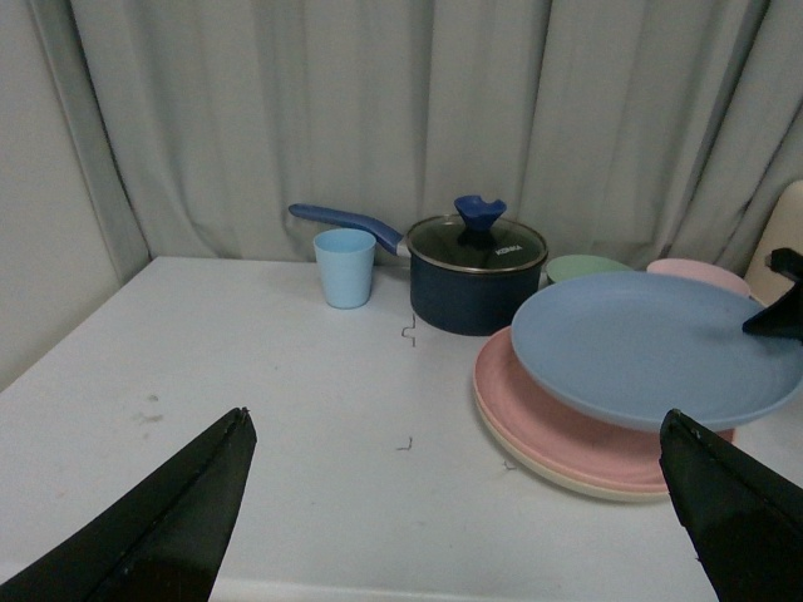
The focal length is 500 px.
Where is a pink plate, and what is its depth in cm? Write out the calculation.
Location: (597, 458)
Opposite edges: (475, 366), (659, 498)
Size in the image = sqrt((659 - 475)^2 + (498 - 366)^2) = 226 px
True size: about 18.1 cm
Depth = focal length * true size / size in the image = 500 * 18.1 / 226 = 40.0 cm
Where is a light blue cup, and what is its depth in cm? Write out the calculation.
Location: (341, 291)
Opposite edges: (345, 228), (345, 307)
Size in the image = 307 - 228 = 79 px
True size: about 10.2 cm
Depth = focal length * true size / size in the image = 500 * 10.2 / 79 = 64.6 cm
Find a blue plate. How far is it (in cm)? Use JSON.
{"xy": [629, 345], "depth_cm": 44.1}
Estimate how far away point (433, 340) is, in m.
0.578
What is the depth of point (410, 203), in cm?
66.8
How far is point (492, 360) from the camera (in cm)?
49.6
